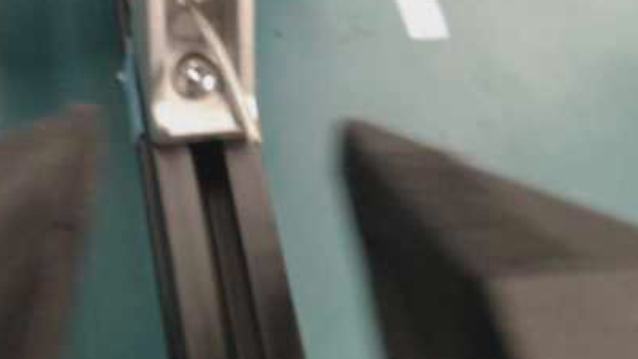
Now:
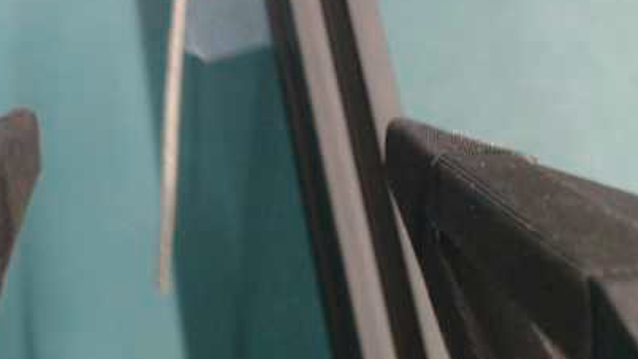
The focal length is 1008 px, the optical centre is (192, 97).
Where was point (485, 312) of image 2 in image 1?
on the gripper
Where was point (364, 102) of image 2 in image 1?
moved
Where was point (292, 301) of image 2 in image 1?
out of view
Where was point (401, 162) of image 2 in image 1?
on the gripper
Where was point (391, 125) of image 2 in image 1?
on the gripper
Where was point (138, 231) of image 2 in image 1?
out of view
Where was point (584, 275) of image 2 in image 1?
on the gripper
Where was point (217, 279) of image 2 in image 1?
out of view
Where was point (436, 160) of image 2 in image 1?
on the gripper
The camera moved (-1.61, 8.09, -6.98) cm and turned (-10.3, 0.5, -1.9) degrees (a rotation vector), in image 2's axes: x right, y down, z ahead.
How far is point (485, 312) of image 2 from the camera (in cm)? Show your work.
In image 1: it moves with the camera, so can't triangulate
Depth by eye ≈ 13.3 cm
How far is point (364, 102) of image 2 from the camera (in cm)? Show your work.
In image 1: it moved, so can't triangulate
Depth by eye ≈ 20.5 cm
